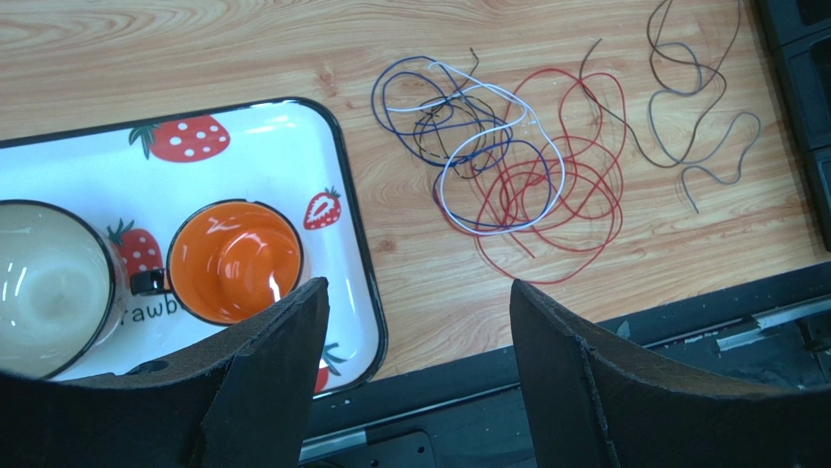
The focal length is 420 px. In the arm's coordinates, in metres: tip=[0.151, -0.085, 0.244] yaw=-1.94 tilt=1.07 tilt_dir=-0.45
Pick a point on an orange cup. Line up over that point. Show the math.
Orange cup: at (234, 261)
Going straight down, the gripper lands at: (383, 306)
Offset right in the image: about -0.115 m
Offset up in the image: about 0.031 m
Image right, in the arm's axes = (cos(yaw), sin(yaw)) = (cos(-1.94), sin(-1.94)) = (-0.361, -0.933)
Image up, in the arm's axes = (-sin(yaw), cos(yaw)) = (0.933, -0.361)
Move = offset right * image right + offset up * image up = -0.115 * (-0.361, -0.933) + 0.031 * (0.933, -0.361) = (0.070, 0.096) m
New position = tip + move = (0.151, -0.085) + (0.070, 0.096) = (0.221, 0.011) m
Length of the move = sqrt(0.070^2 + 0.096^2) = 0.119 m
Lined up already (within 0.02 m)? 0.119 >= 0.02, so no
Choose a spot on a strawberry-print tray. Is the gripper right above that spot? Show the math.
Strawberry-print tray: at (263, 127)
Going straight down, the gripper lands at: (383, 306)
Offset right in the image: about -0.114 m
Offset up in the image: about 0.162 m
Image right, in the arm's axes = (cos(yaw), sin(yaw)) = (cos(-1.94), sin(-1.94)) = (-0.361, -0.933)
Image up, in the arm's axes = (-sin(yaw), cos(yaw)) = (0.933, -0.361)
Move = offset right * image right + offset up * image up = -0.114 * (-0.361, -0.933) + 0.162 * (0.933, -0.361) = (0.192, 0.048) m
New position = tip + move = (0.151, -0.085) + (0.192, 0.048) = (0.343, -0.037) m
Length of the move = sqrt(0.192^2 + 0.048^2) = 0.198 m
Lined up (within 0.02 m)? 0.198 >= 0.02, so no
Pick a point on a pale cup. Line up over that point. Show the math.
Pale cup: at (49, 288)
Going straight down, the gripper lands at: (383, 306)
Offset right in the image: about -0.266 m
Offset up in the image: about 0.010 m
Image right, in the arm's axes = (cos(yaw), sin(yaw)) = (cos(-1.94), sin(-1.94)) = (-0.361, -0.933)
Image up, in the arm's axes = (-sin(yaw), cos(yaw)) = (0.933, -0.361)
Move = offset right * image right + offset up * image up = -0.266 * (-0.361, -0.933) + 0.010 * (0.933, -0.361) = (0.105, 0.245) m
New position = tip + move = (0.151, -0.085) + (0.105, 0.245) = (0.256, 0.160) m
Length of the move = sqrt(0.105^2 + 0.245^2) = 0.267 m
Lined up already (within 0.02 m)? 0.267 >= 0.02, so no
